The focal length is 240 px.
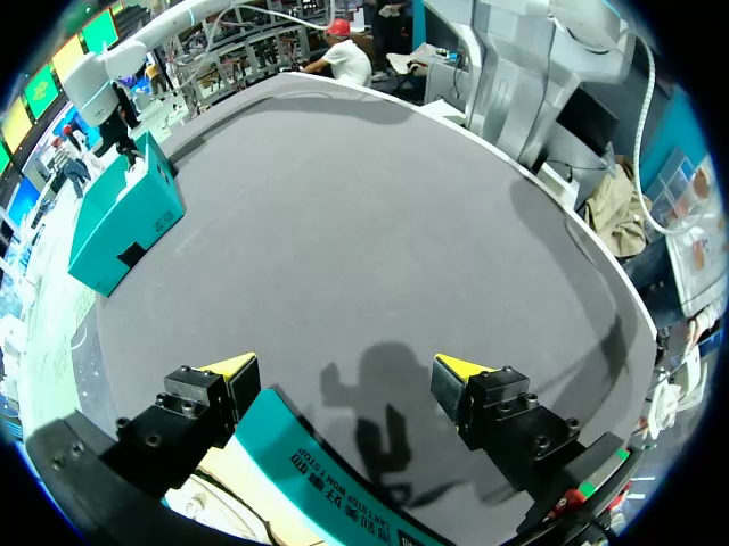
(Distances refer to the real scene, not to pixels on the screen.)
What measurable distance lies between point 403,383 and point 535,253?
0.31 meters

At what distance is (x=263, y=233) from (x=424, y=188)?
28.2 centimetres

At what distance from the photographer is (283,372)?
27.5 cm

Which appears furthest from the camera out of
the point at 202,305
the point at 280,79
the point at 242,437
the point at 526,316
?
the point at 280,79

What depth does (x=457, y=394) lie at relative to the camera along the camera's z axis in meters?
0.08

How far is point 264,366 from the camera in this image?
0.28 m

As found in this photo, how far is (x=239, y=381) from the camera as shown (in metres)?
0.09

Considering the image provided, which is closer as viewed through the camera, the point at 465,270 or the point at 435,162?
the point at 465,270

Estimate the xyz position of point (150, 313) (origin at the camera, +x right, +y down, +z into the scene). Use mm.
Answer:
(-375, 75, 315)

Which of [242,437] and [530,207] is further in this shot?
[530,207]

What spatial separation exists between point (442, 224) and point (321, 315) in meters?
0.23

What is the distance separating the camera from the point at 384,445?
0.23 m

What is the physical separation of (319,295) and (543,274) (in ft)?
1.18

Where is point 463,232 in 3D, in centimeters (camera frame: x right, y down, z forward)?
(16.6, -6.2, 34.9)

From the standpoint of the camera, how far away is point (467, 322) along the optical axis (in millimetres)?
290

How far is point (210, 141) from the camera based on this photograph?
0.53 meters

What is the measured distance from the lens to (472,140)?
463 mm

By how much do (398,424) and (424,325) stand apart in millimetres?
129

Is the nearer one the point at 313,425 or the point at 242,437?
the point at 242,437

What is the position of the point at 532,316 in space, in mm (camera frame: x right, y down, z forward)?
(260, 66, 284)

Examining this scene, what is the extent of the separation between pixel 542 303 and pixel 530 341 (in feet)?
0.23

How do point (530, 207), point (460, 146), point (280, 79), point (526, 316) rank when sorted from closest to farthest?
point (526, 316)
point (530, 207)
point (460, 146)
point (280, 79)

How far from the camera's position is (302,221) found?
0.37 metres
